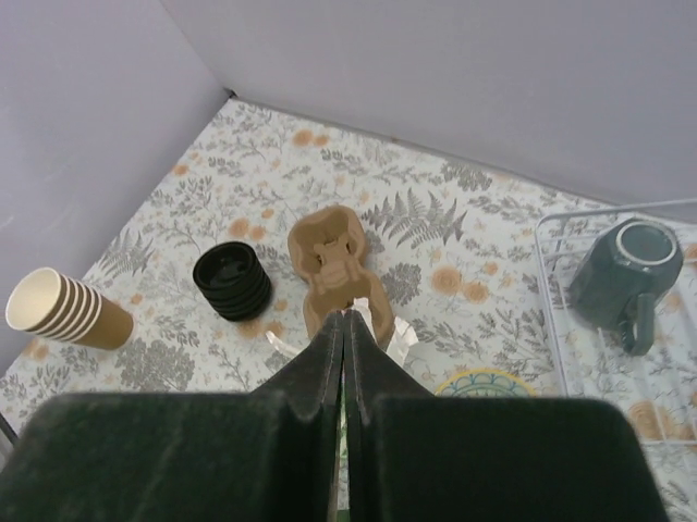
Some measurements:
distance camera to the spot at (453, 232) - 59.3 centimeters
the spot at (510, 268) to the spot at (377, 305) dist - 18.1 centimeters
which nearer the spot at (32, 160) vs the spot at (523, 310) - The spot at (523, 310)
